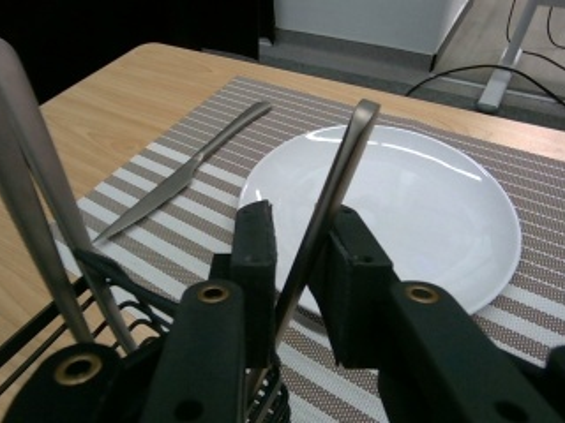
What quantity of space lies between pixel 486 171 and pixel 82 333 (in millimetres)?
305

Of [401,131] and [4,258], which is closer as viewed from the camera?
[4,258]

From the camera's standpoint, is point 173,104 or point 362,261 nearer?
point 362,261

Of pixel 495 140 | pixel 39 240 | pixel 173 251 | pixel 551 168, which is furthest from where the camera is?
pixel 495 140

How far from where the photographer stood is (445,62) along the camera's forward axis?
1709 mm

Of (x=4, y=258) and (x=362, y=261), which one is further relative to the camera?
(x=4, y=258)

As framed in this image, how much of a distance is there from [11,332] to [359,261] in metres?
0.277

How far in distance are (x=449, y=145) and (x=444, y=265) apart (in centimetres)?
14.3

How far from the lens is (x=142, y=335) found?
24.5 centimetres

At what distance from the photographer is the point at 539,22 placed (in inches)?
76.32

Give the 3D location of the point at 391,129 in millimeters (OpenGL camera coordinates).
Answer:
(98, 75, -354)

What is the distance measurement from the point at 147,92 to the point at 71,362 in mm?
455

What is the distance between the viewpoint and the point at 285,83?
1.487ft

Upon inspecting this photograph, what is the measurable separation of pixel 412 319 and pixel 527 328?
226mm

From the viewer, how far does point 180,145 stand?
0.381 metres

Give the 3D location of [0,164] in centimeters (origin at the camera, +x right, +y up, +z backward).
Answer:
(-8.2, 1.4, -10.7)

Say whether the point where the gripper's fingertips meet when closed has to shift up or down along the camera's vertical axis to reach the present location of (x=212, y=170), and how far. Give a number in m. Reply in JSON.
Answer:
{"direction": "up", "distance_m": 0.045}

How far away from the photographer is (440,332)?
6.2 centimetres

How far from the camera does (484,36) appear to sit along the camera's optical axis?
1854mm

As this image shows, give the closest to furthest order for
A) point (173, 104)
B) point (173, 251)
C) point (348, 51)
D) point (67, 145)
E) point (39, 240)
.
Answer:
point (39, 240)
point (173, 251)
point (67, 145)
point (173, 104)
point (348, 51)

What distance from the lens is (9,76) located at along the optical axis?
0.111 metres

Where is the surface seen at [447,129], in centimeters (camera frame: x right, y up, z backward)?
(16.0, 8.0, -38.2)

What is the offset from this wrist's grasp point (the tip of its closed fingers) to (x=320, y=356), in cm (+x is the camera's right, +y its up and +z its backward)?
(2.0, -8.2, -12.1)

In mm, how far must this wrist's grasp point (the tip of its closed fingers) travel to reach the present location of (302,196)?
206

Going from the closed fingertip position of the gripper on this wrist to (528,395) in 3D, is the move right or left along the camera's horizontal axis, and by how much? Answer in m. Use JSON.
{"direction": "right", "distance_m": 0.029}

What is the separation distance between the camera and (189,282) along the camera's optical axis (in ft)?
0.893

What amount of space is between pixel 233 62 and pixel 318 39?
1.492 m
